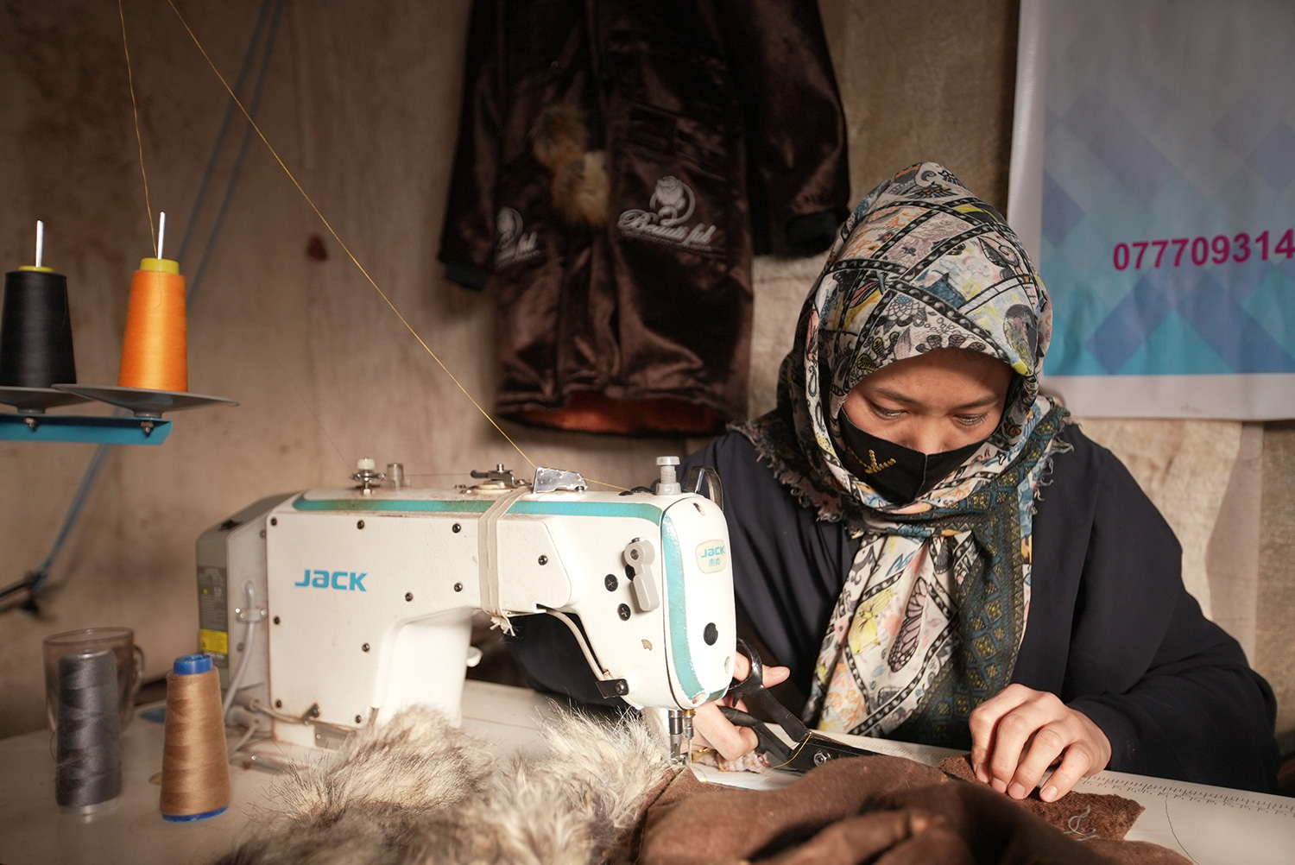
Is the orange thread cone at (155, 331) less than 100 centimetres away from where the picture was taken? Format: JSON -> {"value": true}
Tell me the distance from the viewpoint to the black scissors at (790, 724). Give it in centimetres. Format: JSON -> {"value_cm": 84.9}
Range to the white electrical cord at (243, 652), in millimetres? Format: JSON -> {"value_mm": 923}
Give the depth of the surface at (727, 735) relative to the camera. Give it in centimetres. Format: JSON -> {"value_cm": 83.3}
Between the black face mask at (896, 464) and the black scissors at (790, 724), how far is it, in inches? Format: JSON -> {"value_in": 11.2}
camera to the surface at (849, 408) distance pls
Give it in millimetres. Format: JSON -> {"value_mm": 1011}
